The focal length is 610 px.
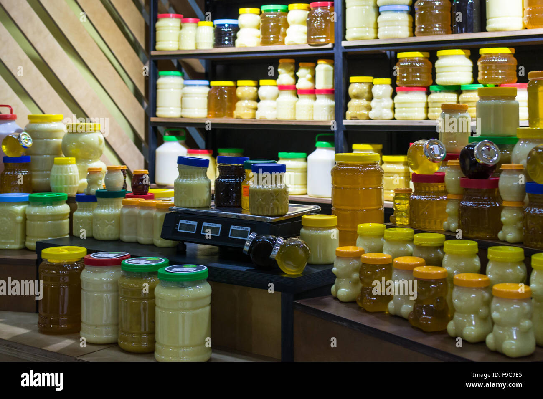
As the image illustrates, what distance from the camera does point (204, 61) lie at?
4.07 metres

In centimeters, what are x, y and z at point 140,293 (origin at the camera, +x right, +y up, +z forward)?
(-32, -23, 150)

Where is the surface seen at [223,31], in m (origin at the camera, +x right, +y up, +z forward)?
(-0.28, 1.00, 3.60)

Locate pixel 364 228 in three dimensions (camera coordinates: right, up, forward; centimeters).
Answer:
(25, -8, 163)

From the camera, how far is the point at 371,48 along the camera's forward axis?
3109 millimetres

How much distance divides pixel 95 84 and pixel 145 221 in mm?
2027

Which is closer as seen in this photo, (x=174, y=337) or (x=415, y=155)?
(x=174, y=337)

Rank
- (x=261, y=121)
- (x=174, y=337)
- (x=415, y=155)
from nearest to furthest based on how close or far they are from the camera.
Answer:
(x=174, y=337) → (x=415, y=155) → (x=261, y=121)

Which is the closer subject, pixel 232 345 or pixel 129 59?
pixel 232 345

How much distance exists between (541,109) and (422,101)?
1.46m

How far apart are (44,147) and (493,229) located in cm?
179

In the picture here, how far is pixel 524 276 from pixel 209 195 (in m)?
0.92

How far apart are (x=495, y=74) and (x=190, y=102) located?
177 cm

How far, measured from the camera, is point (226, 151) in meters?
3.64

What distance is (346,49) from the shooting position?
10.4 feet

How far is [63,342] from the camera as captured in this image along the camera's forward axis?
1.59 meters

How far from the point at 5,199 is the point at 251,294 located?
43.2 inches

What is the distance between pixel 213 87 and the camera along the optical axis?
3670 millimetres

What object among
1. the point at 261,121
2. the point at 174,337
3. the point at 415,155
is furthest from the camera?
the point at 261,121

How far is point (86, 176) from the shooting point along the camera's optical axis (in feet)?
7.73

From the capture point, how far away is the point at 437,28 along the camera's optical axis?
2953mm

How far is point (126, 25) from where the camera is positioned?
3.83 metres
